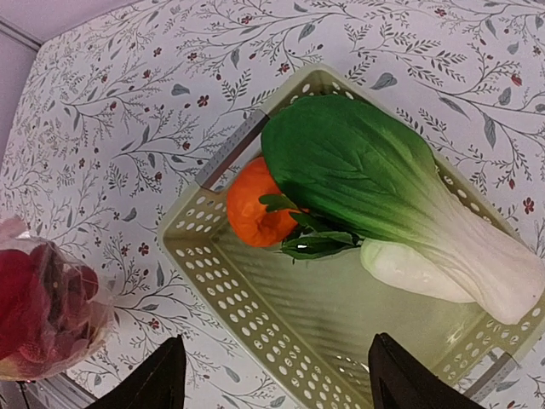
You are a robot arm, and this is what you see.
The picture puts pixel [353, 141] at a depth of 7.3 in.
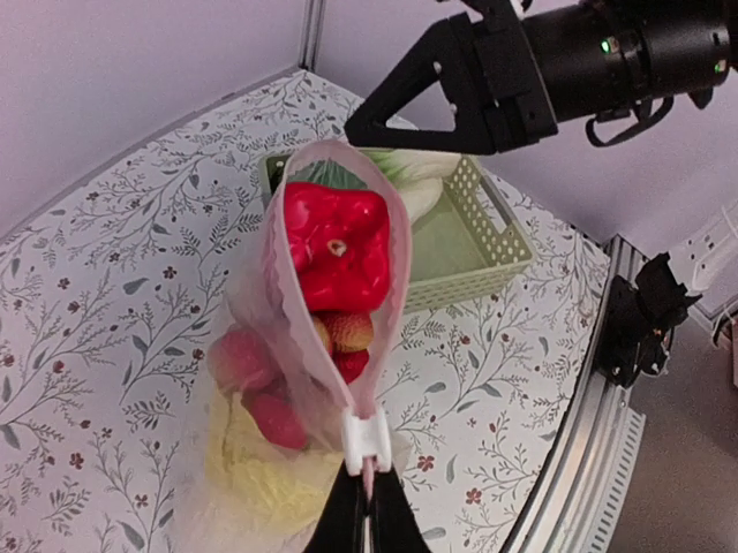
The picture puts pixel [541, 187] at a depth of 26.8 in.
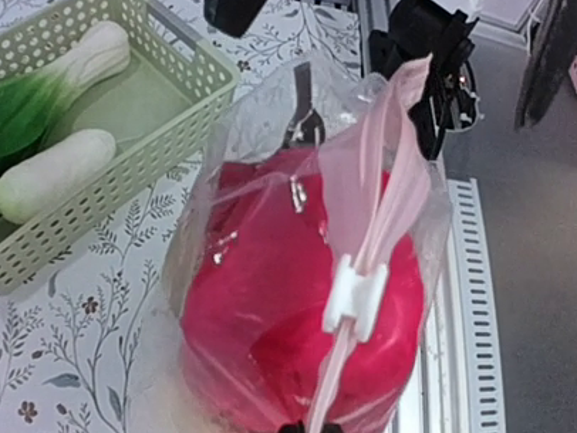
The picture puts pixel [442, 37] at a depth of 16.9 in.
